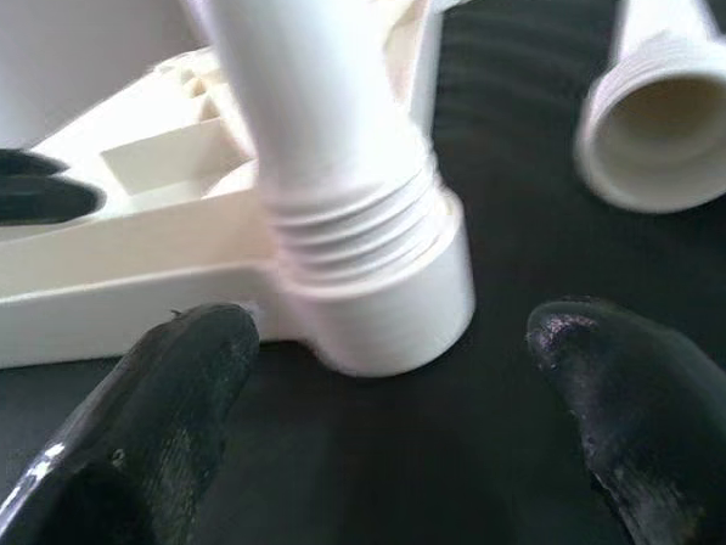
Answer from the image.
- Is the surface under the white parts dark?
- Yes, the white parts are resting on a black surface.
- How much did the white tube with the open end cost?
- I can't tell what it cost from a photo.
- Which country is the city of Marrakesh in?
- Morocco
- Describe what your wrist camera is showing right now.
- Two dark, worn gripper fingers reach in from the bottom corners over a black surface. Between and beyond them is a white plastic part with an upright tube that has ridges near its base, set in a round socket. Another white tube with an open end lies at the upper right, and a dark rounded shape pokes in at the left edge.
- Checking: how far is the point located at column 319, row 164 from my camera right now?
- 11.1 cm.
